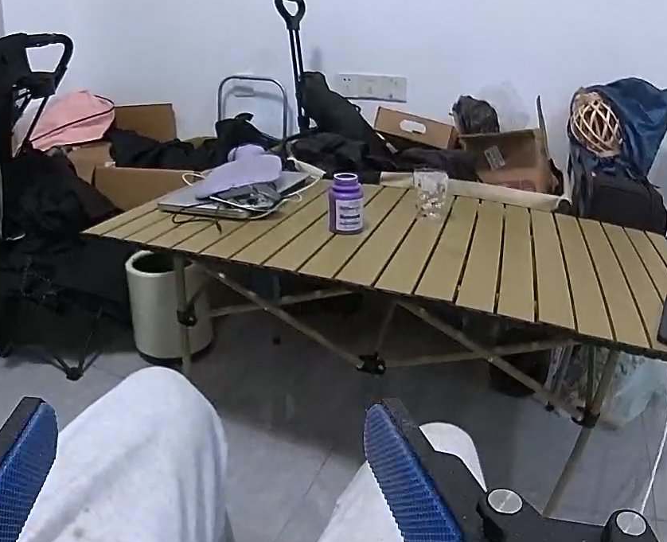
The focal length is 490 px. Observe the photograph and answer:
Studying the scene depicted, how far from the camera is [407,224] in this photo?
3.028 ft

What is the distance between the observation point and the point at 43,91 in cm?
123.1

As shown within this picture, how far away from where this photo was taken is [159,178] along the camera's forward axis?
1289 mm

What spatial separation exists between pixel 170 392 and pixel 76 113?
1727 millimetres

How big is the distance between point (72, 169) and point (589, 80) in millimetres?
1650

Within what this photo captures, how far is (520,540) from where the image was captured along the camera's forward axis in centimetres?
7.3

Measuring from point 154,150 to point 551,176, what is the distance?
119.3cm

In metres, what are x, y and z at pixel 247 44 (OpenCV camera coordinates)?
(-0.289, -0.851, 1.684)

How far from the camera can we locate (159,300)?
1.19 meters

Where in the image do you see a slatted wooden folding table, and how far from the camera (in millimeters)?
(521,264), 768 millimeters

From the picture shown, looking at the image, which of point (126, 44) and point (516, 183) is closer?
point (516, 183)

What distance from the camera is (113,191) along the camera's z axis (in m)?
1.37

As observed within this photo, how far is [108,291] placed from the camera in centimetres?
119.6

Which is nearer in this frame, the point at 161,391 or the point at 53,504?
the point at 53,504

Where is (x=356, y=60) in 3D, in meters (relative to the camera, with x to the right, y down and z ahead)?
(0.110, -0.724, 1.596)

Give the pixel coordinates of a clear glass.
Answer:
(430, 193)

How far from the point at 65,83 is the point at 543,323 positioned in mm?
2272

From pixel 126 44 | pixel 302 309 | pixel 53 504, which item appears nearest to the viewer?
pixel 53 504

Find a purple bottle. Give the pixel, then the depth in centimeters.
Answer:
(346,202), 84.1 centimeters

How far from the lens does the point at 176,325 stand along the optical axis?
123.0 centimetres
